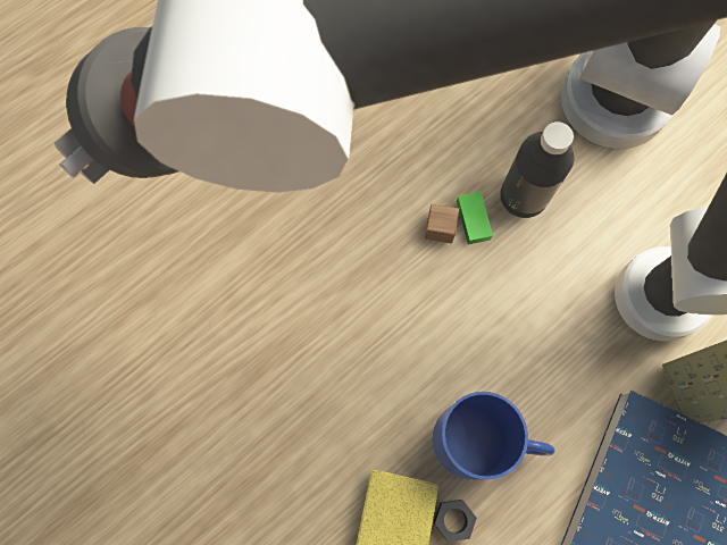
Input: What's the distance to the nut seen at x=466, y=527 from the camera position?
Options: 310.1 centimetres | 149.2 centimetres | 71.8 centimetres
Output: 71.8 centimetres
Input: Tell me the distance from the viewpoint to the cube seen at x=442, y=224.
Options: 8.0 centimetres | 37.1 centimetres | 79.9 centimetres | 17.2 centimetres
Output: 79.9 centimetres
Input: How much farther from the viewer is the spot at pixel x=356, y=130 than the bottle seen at x=537, y=170?
Options: 30.7 centimetres | 6.6 centimetres | 66.1 centimetres | 14.2 centimetres
Output: 14.2 centimetres
